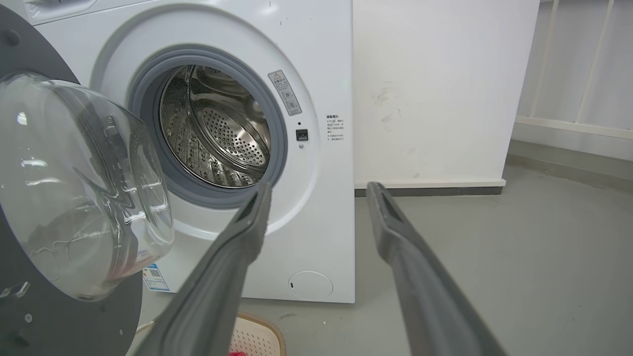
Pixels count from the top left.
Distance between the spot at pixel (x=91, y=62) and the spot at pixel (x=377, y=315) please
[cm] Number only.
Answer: 86.2
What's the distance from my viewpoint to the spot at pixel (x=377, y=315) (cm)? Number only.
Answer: 64.5
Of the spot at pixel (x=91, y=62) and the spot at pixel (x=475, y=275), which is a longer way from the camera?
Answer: spot at pixel (x=475, y=275)
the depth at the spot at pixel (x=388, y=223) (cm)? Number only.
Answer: 8.7
